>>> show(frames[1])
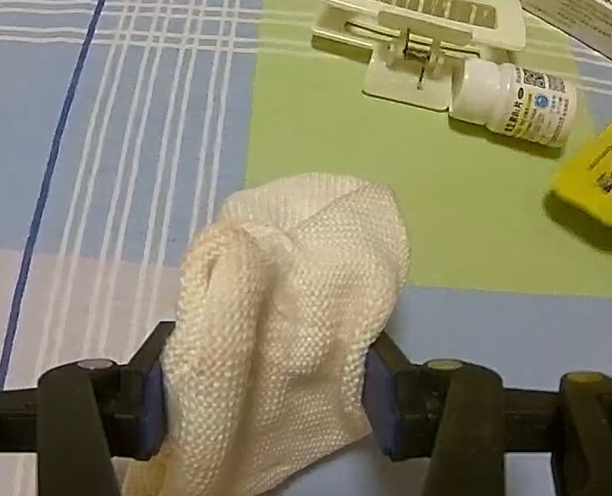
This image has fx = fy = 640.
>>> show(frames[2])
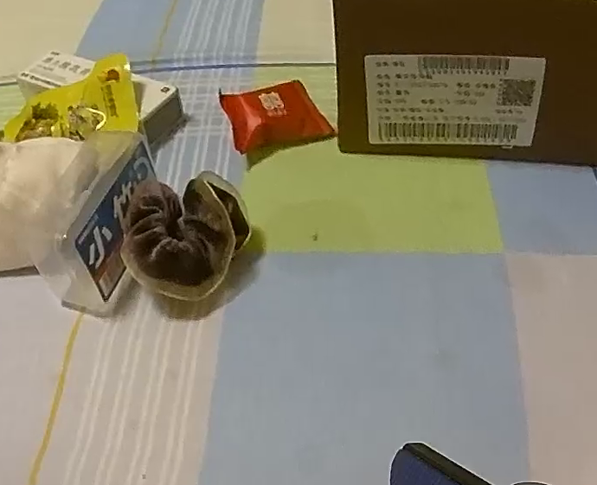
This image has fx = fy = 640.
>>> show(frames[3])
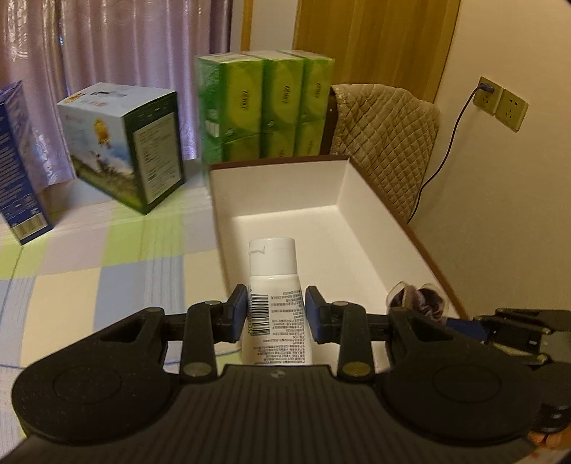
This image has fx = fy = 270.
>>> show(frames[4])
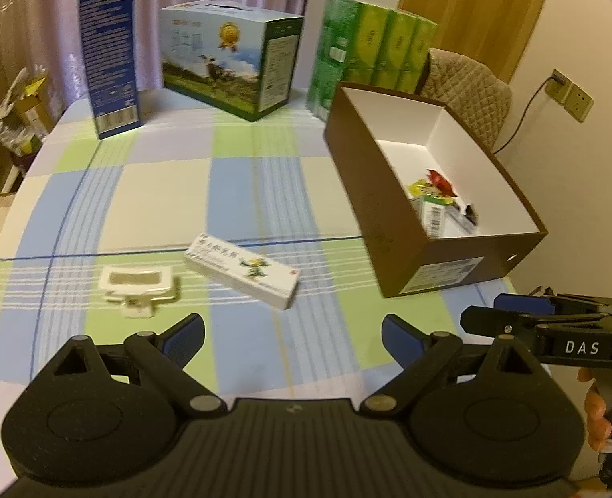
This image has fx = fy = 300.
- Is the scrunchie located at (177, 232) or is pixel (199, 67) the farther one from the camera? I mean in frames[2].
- Pixel (199, 67).
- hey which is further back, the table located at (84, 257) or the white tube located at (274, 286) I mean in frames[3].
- The table.
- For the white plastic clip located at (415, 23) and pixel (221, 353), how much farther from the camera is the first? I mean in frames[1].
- 11.3 centimeters.
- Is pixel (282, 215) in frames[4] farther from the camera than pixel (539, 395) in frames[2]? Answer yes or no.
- Yes.
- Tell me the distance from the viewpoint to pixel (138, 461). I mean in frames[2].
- 27.1 centimeters.
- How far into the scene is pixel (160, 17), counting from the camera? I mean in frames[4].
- 42.5 centimeters.
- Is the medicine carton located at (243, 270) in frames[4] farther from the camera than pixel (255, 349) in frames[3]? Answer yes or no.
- Yes.
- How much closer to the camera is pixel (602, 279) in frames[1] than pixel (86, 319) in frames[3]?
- 7.7 centimeters.
